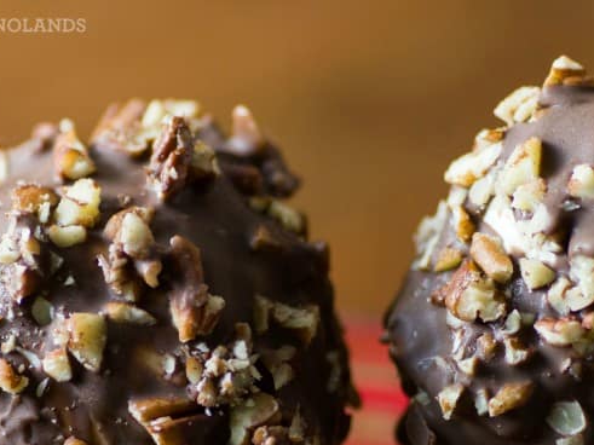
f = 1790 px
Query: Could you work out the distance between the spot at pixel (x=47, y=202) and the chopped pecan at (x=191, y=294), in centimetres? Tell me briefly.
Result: Roughly 2.4 cm in a straight line.
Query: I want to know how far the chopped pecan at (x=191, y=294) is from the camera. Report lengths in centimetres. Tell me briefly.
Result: Estimated at 23.2 cm.
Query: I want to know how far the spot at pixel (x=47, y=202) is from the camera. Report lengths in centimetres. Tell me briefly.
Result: About 23.9 cm.
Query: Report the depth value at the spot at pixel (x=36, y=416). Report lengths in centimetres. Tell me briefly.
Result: About 23.4 cm from the camera.
